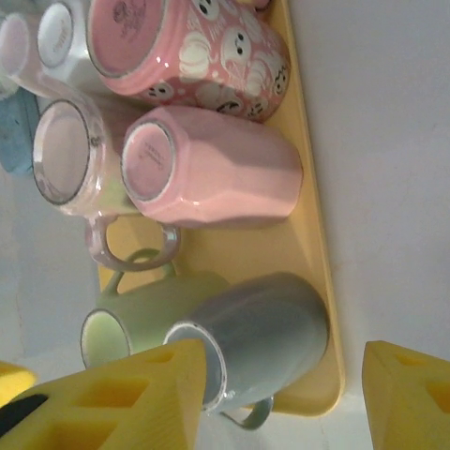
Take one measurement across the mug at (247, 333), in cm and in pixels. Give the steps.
True size ≈ 7.4 cm
Endpoints: (217, 295), (287, 385)
Apparent size = √((287 − 217)² + (385 − 295)²) = 114 px
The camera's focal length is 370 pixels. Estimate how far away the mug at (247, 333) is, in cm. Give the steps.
Depth = focal length × true size ÷ apparent size = 370 × 7.4 ÷ 114 = 24.0 cm
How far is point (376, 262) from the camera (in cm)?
25.8
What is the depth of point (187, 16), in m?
0.196
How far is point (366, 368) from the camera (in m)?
0.091
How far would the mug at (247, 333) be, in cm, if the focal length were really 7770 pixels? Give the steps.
Depth = focal length × true size ÷ apparent size = 7770 × 7.4 ÷ 114 = 504.4 cm
